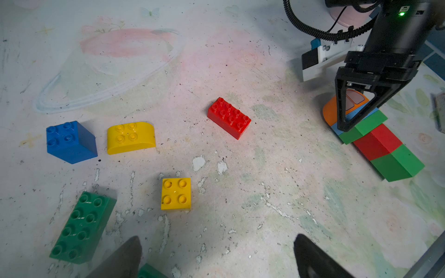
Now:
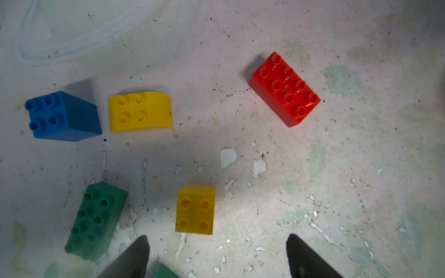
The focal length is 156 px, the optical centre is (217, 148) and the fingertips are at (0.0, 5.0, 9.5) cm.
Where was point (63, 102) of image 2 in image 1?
[76, 128]
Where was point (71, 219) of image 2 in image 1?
[56, 233]
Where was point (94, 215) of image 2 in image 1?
[87, 214]
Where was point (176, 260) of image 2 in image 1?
[160, 256]
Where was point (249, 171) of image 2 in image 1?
[215, 170]
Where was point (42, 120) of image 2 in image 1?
[58, 138]
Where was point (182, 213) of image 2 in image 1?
[166, 192]
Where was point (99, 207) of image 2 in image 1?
[92, 206]
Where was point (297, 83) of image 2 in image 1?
[235, 111]
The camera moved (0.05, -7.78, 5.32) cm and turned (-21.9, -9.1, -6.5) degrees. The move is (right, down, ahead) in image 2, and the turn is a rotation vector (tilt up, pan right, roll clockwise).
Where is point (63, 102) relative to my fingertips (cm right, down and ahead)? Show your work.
Match in image 1: (76, 128)
Lens distortion: small
Without the rotation = (76, 128) rotated by (21.9, 9.1, 6.5) degrees = (106, 52)
Shift in y = 52 - 102 = -50 px
Pixels from centre = 52 - 148 = -96 px
Depth = (focal length * move down - pixels from centre * move ahead) / shift = (156 * (-7.78) - (-96) * 5.32) / (-50) = (-1213.68 - (-510.72)) / (-50) = -702.96 / (-50) = 14.1 cm
Right of the camera: about -13.9 cm
Down from the camera: about -3.9 cm
From the fingertips = (right, down, depth) - fingertips = (-13.9, -3.9, 14.1) - (0.0, 5.0, 9.5) = (-13.9, -8.9, 4.6) cm
Between the fingers? no
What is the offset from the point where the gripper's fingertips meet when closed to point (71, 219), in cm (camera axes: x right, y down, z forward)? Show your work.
Match in image 1: (56, 233)
Lens distortion: small
Without the rotation = (56, 233) rotated by (21.9, 9.1, 6.5) degrees = (108, 148)
Shift in y = 148 - 219 = -71 px
Pixels from centre = 148 - 148 = 0 px
Depth = (focal length * move down - pixels from centre * move ahead) / shift = (156 * (-7.78) - 0 * 5.32) / (-71) = (-1213.68 - 0) / (-71) = -1213.68 / (-71) = 17.1 cm
Right of the camera: about -16.1 cm
Down from the camera: about 7.2 cm
From the fingertips = (right, down, depth) - fingertips = (-16.1, 7.2, 17.1) - (0.0, 5.0, 9.5) = (-16.1, 2.2, 7.6) cm
Between the fingers? no
